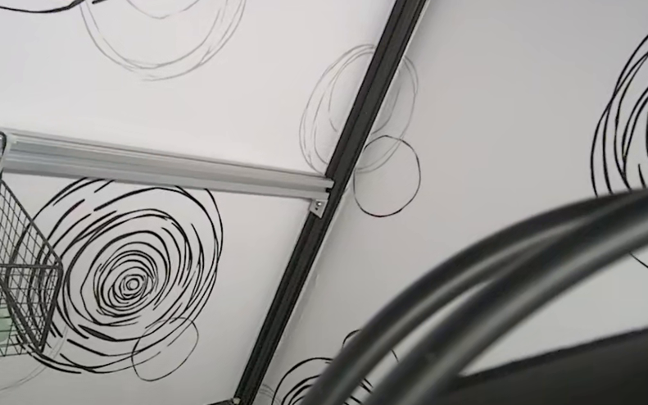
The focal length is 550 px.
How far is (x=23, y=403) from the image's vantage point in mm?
671

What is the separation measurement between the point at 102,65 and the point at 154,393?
504 millimetres

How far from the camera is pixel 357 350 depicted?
87 millimetres

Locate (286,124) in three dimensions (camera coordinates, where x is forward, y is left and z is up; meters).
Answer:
(0.808, 0.060, 0.098)

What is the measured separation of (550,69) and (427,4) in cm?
20.7

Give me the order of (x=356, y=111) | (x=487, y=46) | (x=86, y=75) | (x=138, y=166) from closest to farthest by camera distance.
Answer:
(x=86, y=75)
(x=138, y=166)
(x=487, y=46)
(x=356, y=111)

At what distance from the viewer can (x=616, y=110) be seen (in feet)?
2.305

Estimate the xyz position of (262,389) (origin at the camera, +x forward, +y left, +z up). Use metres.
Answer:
(1.011, 0.121, -0.337)

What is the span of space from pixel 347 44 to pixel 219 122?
225 mm

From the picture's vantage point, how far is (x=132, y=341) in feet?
2.535

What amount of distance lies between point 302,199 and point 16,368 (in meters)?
0.487

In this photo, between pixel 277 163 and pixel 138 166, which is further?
pixel 277 163

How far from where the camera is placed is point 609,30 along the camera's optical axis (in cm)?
71.8

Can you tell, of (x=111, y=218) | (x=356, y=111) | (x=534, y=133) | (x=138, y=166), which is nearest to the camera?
(x=138, y=166)

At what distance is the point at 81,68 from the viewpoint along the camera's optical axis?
56.4 cm

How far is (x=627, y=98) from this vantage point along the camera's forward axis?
0.697 meters

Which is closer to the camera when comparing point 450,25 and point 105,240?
point 105,240

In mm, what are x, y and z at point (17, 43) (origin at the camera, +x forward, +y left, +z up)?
(508, 290, 138)

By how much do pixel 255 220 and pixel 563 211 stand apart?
0.782m

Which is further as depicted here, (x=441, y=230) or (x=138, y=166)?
(x=441, y=230)

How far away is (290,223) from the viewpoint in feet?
2.989

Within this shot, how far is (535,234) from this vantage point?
0.084 metres

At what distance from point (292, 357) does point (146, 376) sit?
27.3 cm
